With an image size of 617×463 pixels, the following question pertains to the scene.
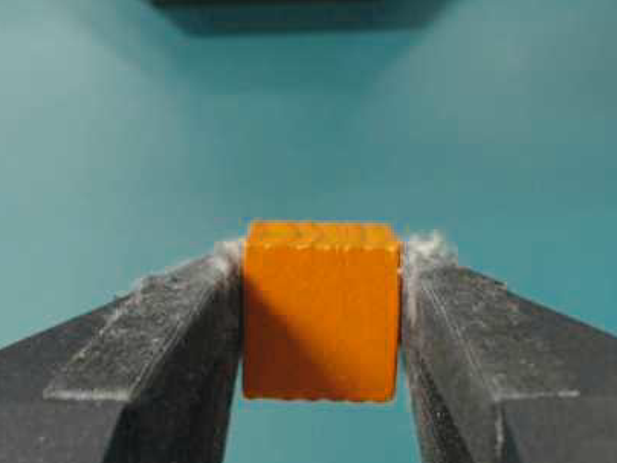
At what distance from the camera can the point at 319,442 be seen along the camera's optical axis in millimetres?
309

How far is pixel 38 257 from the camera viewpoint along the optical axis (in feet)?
1.084

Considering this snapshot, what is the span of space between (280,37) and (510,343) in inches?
11.15

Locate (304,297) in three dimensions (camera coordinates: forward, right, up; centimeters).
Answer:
(14.5, -0.1, -1.0)

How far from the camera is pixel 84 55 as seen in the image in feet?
1.207

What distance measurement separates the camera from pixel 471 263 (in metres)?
0.335

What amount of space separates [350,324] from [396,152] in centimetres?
21.4

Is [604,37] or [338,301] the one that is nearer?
[338,301]

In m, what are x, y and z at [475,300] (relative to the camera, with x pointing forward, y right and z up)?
(0.124, 0.021, -0.009)

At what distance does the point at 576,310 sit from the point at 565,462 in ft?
0.839

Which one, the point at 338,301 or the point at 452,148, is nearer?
the point at 338,301

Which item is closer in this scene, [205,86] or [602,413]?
[602,413]

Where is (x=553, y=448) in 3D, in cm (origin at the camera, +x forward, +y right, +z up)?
(8.5, 2.1, -1.9)

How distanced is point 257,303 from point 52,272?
19.8cm

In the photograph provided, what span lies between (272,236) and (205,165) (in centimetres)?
20.5

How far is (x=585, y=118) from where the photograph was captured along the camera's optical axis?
1.193ft

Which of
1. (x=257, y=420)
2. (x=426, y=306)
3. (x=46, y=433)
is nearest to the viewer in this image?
(x=46, y=433)

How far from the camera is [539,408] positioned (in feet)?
0.295

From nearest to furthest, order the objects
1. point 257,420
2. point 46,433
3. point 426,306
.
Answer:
1. point 46,433
2. point 426,306
3. point 257,420

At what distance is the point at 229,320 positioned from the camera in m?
0.148

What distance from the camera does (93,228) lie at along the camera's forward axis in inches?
13.23

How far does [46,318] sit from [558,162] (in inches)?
7.27

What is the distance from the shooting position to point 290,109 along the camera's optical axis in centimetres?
36.1
